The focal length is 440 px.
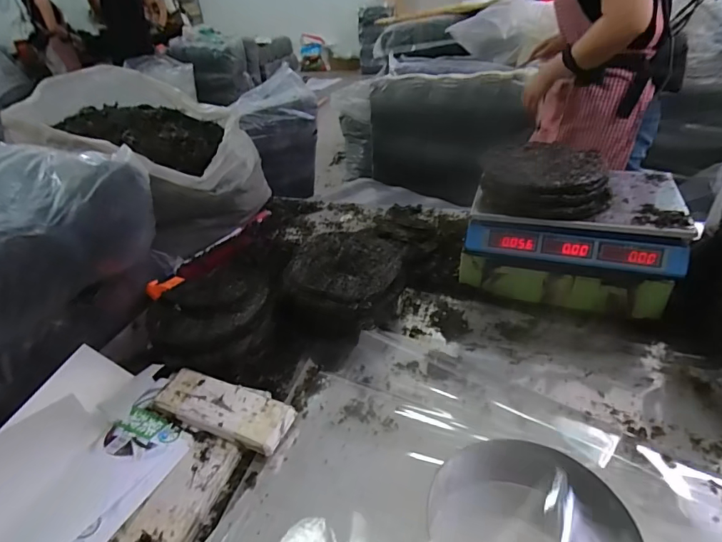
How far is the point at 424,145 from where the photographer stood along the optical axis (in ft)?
6.566

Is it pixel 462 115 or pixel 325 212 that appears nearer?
pixel 325 212

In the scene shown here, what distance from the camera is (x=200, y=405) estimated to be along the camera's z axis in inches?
24.59

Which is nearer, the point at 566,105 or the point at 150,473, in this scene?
the point at 150,473

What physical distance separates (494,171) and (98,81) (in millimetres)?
1136

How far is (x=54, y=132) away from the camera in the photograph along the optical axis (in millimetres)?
934

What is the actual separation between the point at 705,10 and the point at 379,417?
1.974m

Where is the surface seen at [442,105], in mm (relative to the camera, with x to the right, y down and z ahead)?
(345, -700, 1869)

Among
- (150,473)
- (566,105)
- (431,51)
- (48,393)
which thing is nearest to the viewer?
(150,473)

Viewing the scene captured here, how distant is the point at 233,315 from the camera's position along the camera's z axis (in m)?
0.723

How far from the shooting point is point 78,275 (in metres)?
0.753

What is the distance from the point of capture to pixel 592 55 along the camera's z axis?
3.382 feet

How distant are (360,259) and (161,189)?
42.6 centimetres

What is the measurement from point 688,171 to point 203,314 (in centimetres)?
204.4

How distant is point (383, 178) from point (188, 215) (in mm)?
1331

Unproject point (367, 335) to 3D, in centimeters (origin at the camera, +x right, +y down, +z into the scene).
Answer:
(1.1, 11.2, 77.1)

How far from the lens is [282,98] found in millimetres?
1796

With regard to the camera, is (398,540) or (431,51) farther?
(431,51)

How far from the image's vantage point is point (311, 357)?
2.508 feet

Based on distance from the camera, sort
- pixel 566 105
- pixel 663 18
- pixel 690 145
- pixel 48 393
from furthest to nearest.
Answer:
pixel 690 145 → pixel 566 105 → pixel 663 18 → pixel 48 393

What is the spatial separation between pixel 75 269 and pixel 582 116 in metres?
1.230

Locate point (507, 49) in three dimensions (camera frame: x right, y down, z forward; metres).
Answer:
(0.696, -1.051, 2.102)

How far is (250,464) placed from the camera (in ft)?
1.921
